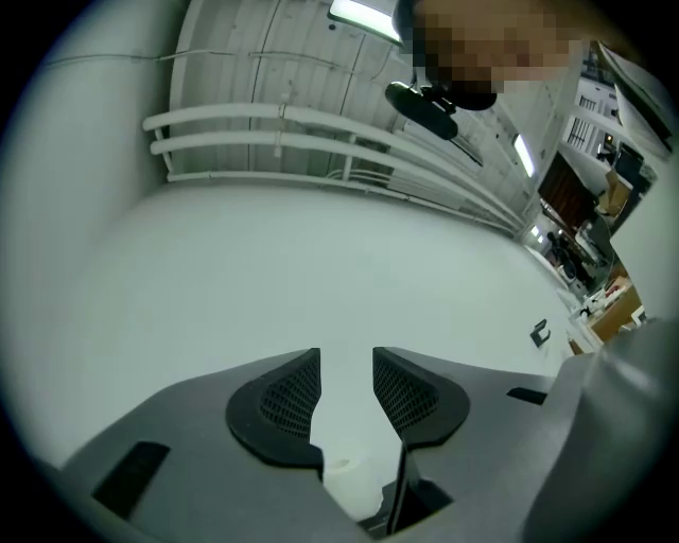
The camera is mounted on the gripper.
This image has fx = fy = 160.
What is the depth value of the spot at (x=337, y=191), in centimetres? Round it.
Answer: approximately 118 centimeters
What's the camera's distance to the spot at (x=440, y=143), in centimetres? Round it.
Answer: approximately 105 centimeters
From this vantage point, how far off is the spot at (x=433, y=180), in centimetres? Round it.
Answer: approximately 120 centimeters
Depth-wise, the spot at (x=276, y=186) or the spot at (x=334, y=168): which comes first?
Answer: the spot at (x=276, y=186)
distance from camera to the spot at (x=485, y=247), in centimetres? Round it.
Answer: approximately 125 centimeters
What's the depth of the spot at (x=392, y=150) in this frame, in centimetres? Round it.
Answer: approximately 100 centimeters
